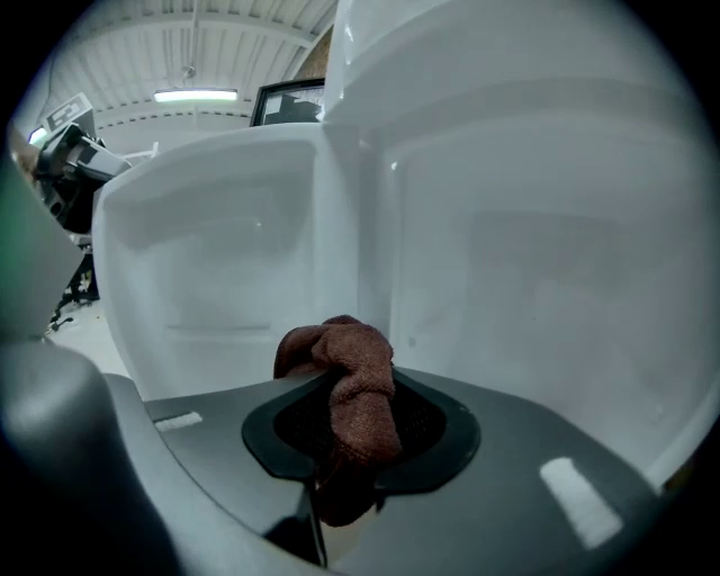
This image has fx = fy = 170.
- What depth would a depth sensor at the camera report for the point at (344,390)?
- approx. 7.4 cm
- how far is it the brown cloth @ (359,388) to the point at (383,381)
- approx. 1.2 cm
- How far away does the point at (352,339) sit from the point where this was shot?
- approx. 9.2 cm
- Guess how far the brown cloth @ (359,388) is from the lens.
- approx. 7.3 cm
